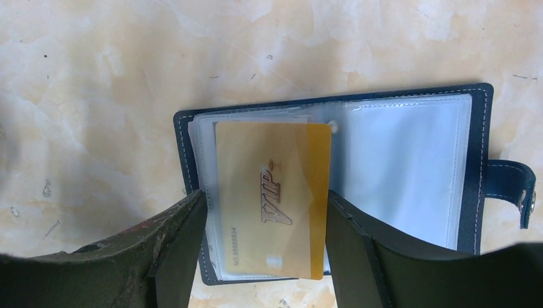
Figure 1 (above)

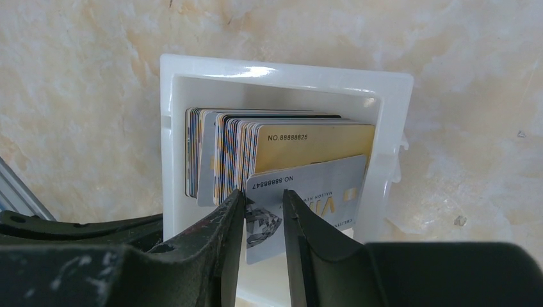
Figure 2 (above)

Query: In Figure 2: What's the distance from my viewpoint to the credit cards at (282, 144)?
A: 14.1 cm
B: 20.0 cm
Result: A
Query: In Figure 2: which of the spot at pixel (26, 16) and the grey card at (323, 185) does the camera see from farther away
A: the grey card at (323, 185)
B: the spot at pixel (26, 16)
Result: B
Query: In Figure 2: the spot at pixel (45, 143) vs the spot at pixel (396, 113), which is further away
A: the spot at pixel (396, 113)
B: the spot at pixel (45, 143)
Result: B
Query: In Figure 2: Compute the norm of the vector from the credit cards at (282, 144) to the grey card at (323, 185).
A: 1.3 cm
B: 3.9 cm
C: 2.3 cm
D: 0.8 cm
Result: B
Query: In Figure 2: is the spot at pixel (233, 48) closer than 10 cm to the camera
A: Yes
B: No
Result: B
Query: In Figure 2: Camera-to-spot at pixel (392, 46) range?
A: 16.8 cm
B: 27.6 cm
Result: A
